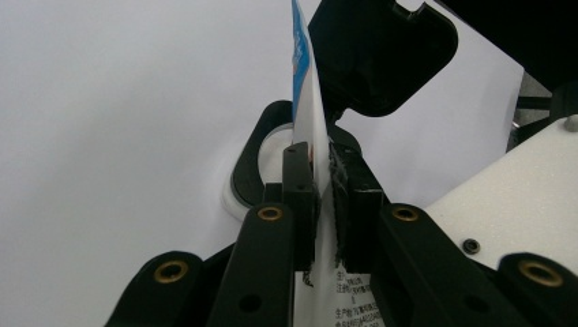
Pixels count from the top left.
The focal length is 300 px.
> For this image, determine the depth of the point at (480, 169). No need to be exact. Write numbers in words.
thirty-four centimetres
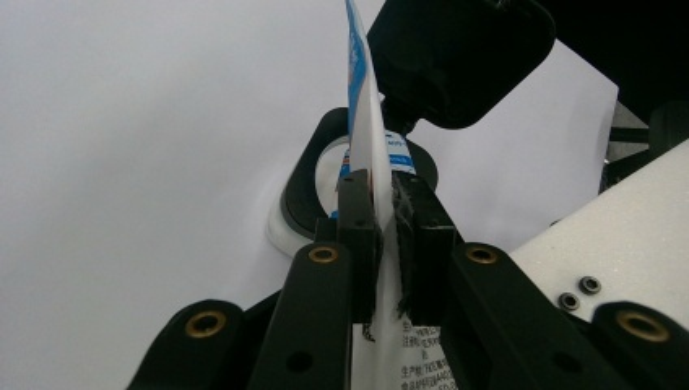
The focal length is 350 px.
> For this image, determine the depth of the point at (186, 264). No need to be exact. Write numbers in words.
twenty-two centimetres
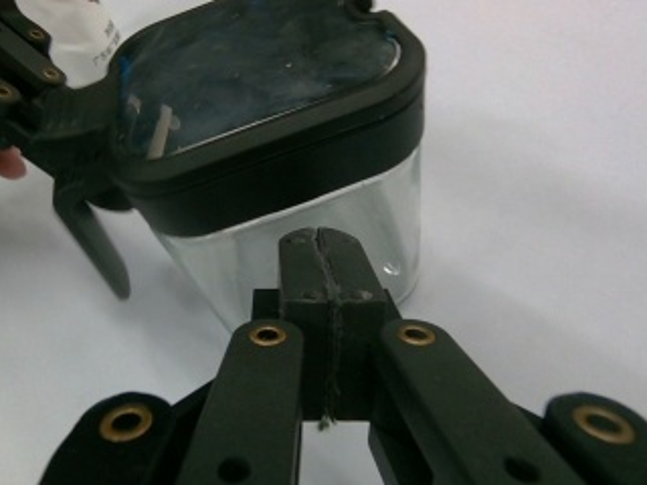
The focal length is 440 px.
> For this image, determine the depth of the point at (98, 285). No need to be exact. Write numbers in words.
nineteen centimetres
